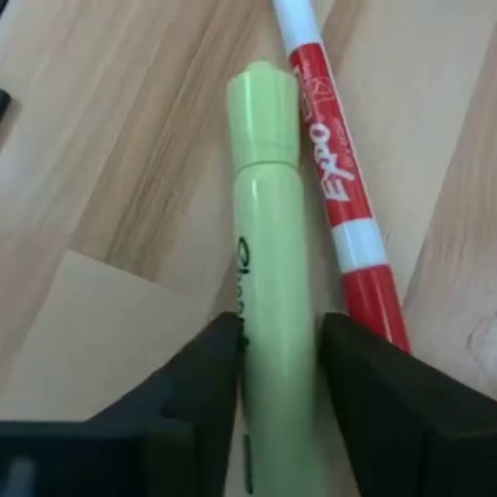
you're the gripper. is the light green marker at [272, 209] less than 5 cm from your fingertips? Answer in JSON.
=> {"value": true}
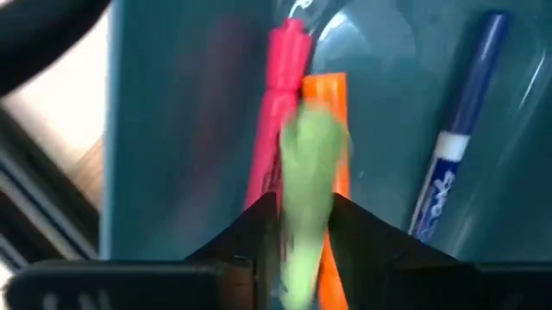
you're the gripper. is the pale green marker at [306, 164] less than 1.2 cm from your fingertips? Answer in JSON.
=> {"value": false}
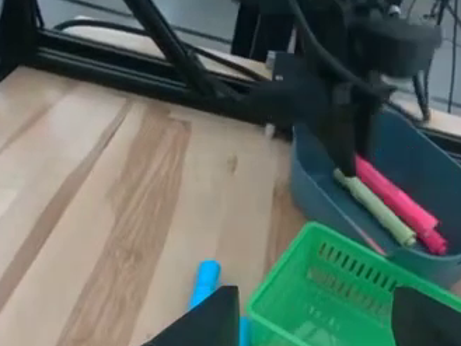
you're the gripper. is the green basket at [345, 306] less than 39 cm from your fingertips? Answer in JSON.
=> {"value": true}
